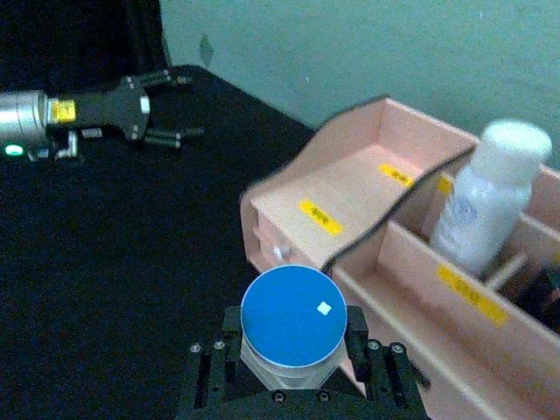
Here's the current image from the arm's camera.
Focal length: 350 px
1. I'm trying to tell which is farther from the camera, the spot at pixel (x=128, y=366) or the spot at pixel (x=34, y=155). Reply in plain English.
The farther one is the spot at pixel (x=34, y=155).
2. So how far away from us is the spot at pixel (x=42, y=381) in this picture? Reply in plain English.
Maybe 28.2 centimetres.
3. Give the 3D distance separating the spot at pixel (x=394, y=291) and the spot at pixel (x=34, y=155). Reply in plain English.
38.2 centimetres or so.
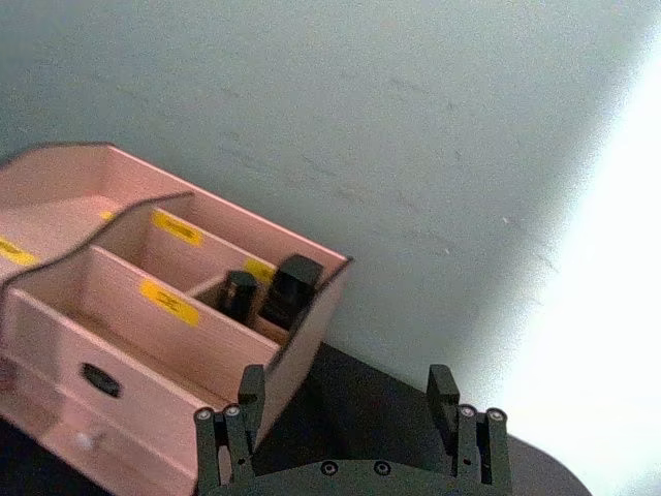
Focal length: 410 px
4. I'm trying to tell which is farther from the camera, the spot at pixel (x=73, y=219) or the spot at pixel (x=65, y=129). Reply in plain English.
The farther one is the spot at pixel (x=65, y=129).
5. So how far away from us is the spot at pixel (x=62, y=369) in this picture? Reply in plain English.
Maybe 24.6 centimetres.
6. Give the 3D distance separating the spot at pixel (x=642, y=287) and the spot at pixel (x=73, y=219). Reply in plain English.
52.5 centimetres or so.
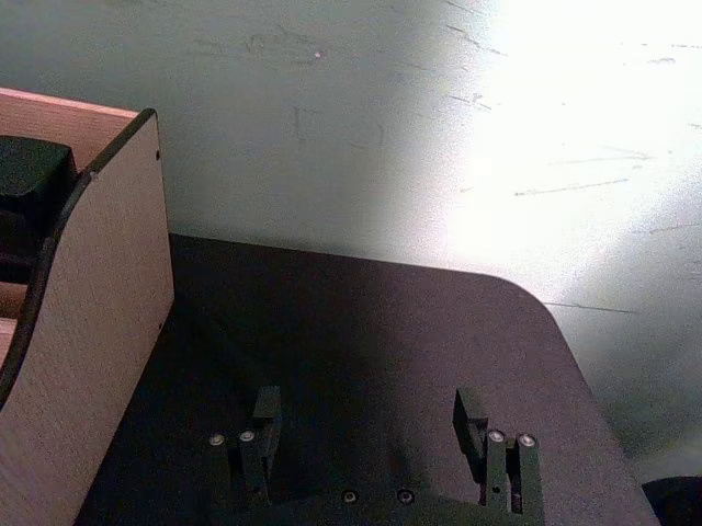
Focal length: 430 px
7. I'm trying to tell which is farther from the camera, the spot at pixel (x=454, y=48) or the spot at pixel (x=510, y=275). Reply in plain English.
The farther one is the spot at pixel (x=510, y=275).
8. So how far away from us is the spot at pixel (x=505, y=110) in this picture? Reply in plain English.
Maybe 31.2 centimetres.
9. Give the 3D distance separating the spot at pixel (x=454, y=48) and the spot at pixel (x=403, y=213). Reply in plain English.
13.4 centimetres or so.
